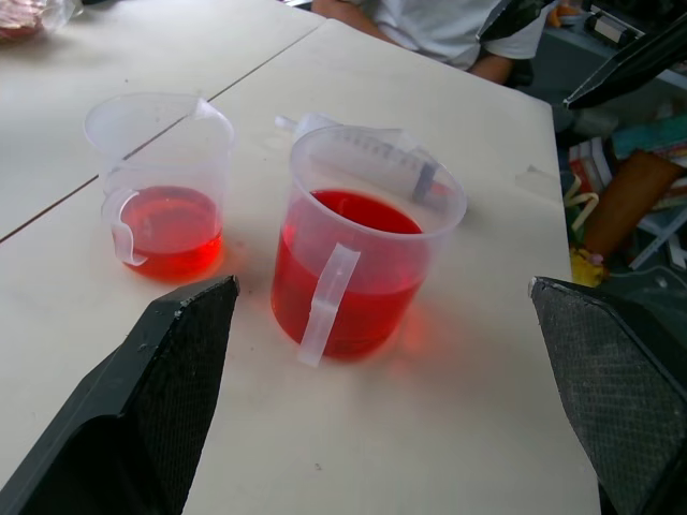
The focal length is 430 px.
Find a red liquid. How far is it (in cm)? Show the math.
Pixel: (175, 246)
Edges: (134, 239), (218, 222)
Span in the image = √((218 − 134)² + (239 − 222)²) = 86 px
Physical span ≈ 4.8 cm
Distance from the camera = focal length × physical span / span in the image = 430 × 4.8 / 86 = 24.0 cm
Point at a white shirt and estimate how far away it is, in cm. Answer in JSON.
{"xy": [440, 29], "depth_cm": 92.5}
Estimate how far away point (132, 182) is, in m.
0.216
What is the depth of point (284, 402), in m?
0.224
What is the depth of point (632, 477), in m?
0.065
